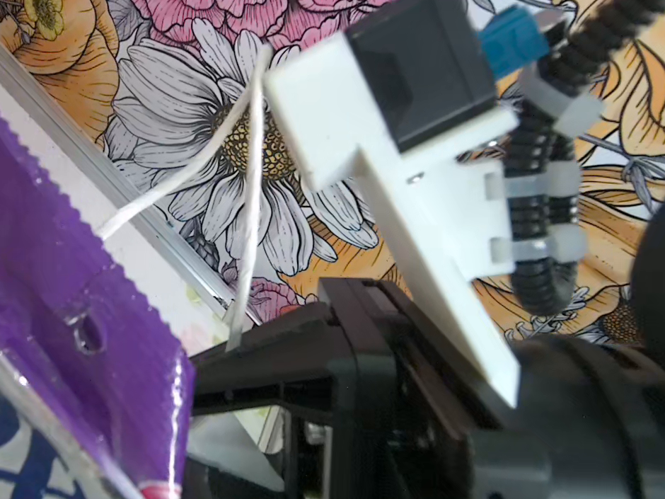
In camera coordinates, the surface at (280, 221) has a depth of 22.8 inches.
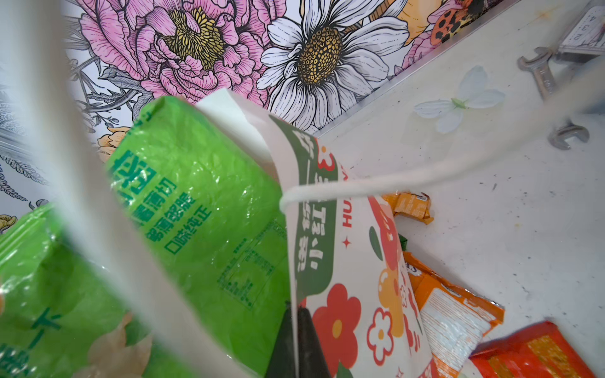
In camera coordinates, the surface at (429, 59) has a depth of 16.3 inches.
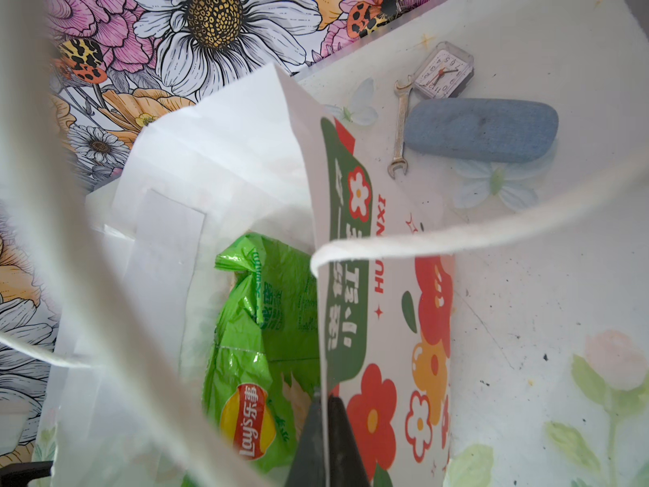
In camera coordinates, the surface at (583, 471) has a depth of 8.8 inches.
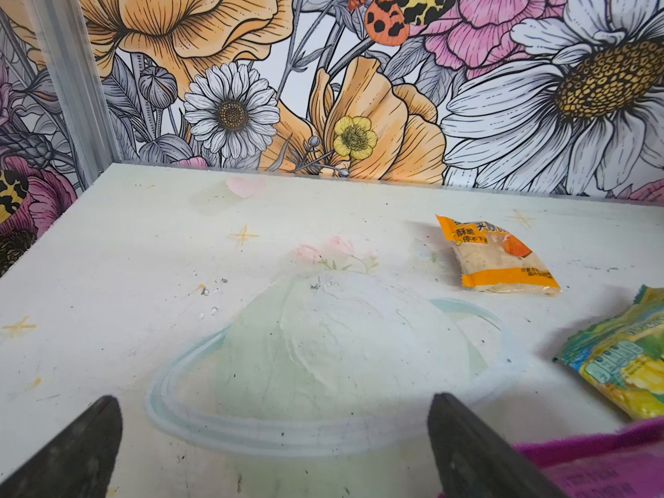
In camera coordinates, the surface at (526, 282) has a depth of 12.6 inches.
